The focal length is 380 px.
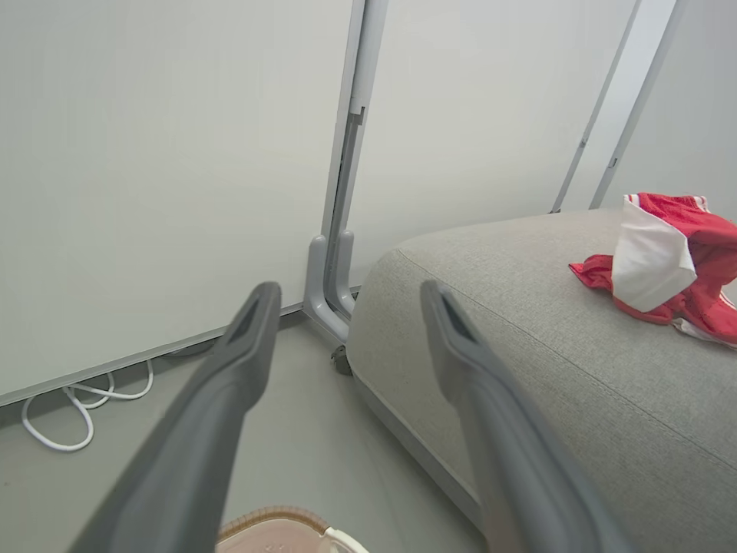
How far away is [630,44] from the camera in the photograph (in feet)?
3.888

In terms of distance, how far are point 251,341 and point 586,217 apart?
35.18 inches

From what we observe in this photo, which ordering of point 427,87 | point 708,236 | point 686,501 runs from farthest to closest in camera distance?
point 427,87 > point 708,236 > point 686,501

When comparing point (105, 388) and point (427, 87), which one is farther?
point (427, 87)

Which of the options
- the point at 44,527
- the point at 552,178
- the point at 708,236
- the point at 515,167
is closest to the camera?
the point at 708,236

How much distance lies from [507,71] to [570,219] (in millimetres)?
419

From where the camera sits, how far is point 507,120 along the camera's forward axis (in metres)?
1.011

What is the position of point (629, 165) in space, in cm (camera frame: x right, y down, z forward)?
(90.8, -38.7, 128.6)

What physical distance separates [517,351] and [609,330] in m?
0.099

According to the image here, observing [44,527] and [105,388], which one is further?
[105,388]

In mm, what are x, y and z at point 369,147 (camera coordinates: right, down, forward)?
(3, -266, 765)

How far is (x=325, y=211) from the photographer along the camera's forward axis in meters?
0.767

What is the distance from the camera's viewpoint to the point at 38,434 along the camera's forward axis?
0.540 meters

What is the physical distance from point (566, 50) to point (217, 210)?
1.048m

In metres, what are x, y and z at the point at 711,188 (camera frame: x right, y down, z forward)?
(1.048, -0.268, 1.114)

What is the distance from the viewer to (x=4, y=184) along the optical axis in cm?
40.7

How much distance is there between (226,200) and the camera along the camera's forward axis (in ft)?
1.990

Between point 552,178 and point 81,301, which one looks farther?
point 552,178

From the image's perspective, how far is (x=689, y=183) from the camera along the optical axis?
115.4 centimetres

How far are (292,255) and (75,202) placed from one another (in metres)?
0.376

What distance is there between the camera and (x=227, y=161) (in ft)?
1.894

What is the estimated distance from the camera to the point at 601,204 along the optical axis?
1394 millimetres

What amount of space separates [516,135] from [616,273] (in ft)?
2.617
